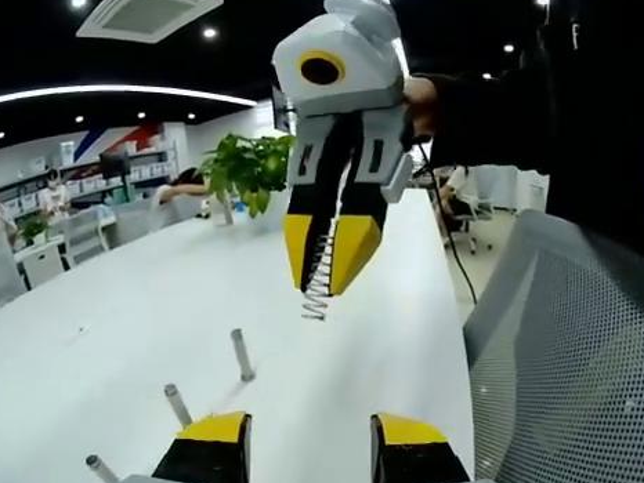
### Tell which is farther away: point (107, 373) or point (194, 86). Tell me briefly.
Between point (194, 86) and point (107, 373), the one that lies farther from the camera is point (194, 86).

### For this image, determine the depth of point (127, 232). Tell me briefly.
Point (127, 232) is at a depth of 218.2 centimetres.

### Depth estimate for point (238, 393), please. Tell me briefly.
Measured from the camera, point (238, 393) is 24.8 centimetres away.

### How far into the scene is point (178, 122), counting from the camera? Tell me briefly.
Looking through the camera, point (178, 122) is about 592.8 centimetres away.

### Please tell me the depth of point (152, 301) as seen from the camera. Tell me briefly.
The estimated depth of point (152, 301) from the camera is 47.4 centimetres.

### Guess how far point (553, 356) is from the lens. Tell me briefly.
The distance between the lens and point (553, 356) is 16.4 centimetres.

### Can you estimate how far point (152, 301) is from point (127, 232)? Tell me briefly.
The vector from point (127, 232) to point (152, 301) has a length of 221.5 centimetres.

